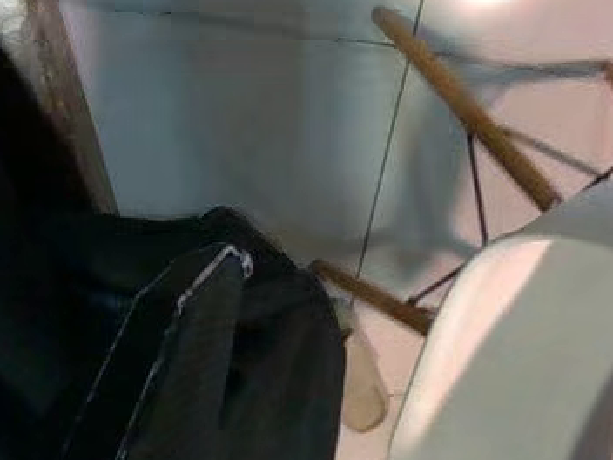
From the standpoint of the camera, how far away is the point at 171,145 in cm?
84.4

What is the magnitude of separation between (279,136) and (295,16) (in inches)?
5.64

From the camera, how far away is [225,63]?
81.6 cm

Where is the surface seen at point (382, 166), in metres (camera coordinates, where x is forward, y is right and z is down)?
(0.879, 0.093, -0.080)

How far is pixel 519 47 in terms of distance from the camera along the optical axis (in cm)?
79.0

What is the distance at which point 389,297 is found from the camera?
2.460ft

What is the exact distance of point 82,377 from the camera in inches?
3.04

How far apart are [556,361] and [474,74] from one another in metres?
0.752

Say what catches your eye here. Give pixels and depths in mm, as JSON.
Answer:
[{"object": "white chair", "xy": [532, 372], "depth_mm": 93}]

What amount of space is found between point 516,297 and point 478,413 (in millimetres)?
19

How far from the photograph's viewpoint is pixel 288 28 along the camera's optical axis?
79.3 cm

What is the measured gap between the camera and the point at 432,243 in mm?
936

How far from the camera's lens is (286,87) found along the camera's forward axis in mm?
833

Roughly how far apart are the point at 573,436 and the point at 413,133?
2.593 feet

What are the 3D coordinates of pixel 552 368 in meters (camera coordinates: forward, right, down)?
(0.093, 0.032, 0.018)
